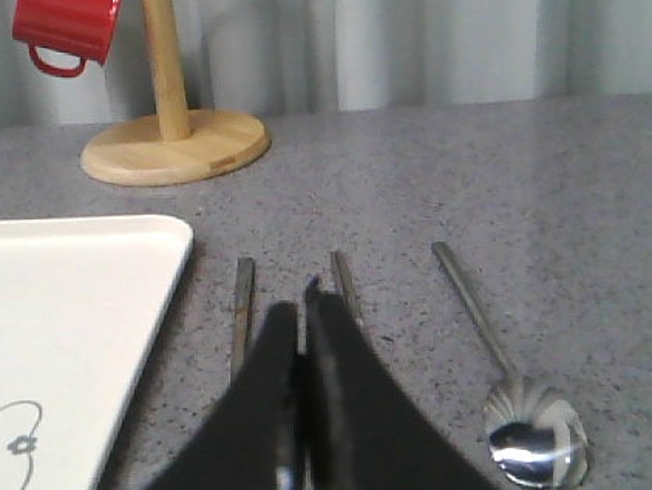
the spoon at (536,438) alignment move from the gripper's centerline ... 0.088 metres right / 0.134 metres down
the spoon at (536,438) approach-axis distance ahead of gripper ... 0.135 metres
